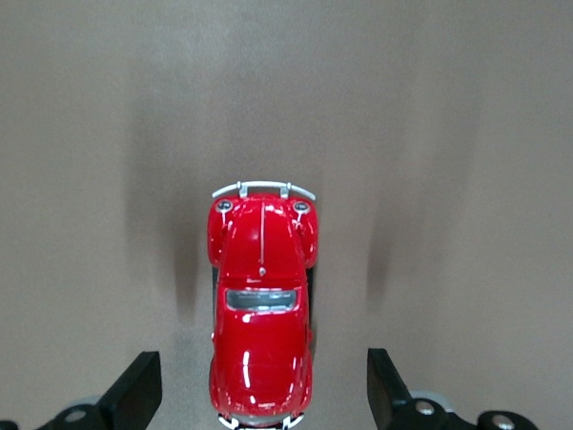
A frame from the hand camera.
point (562, 428) depth value (centimeters) = 19.4
point (322, 374) range from camera (centimeters) = 18.2
distance between point (92, 13) and point (56, 51) (centimeters) = 2.2
point (550, 213) depth estimate (centimeters) = 17.5
point (190, 87) camera distance (centimeters) = 15.8
point (92, 13) depth (centimeters) = 15.2
Euclidean point (562, 428)–point (190, 87) (centimeters) = 25.5
